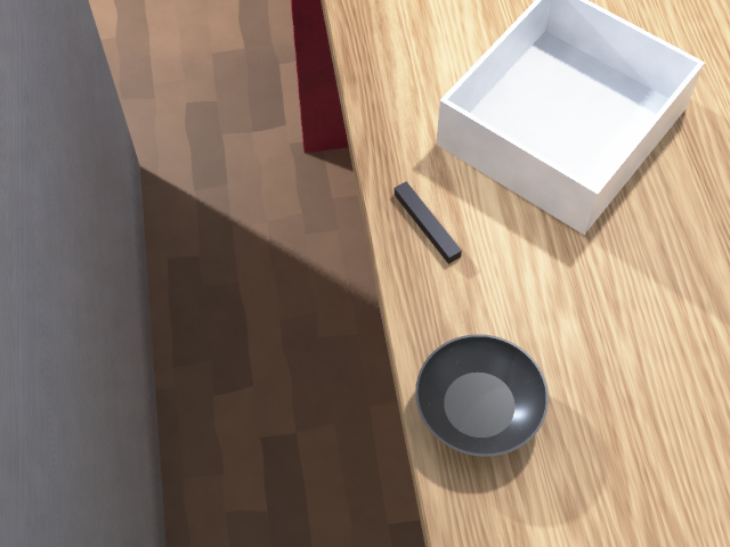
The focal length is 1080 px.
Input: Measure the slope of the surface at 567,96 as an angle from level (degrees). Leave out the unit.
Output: 0
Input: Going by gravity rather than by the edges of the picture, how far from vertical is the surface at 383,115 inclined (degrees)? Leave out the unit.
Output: 90
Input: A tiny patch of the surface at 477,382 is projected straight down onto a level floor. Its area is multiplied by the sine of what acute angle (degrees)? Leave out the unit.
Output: 90
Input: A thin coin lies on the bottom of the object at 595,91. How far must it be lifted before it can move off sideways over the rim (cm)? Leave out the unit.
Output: 6.1
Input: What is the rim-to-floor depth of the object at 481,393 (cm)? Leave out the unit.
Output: 2.2
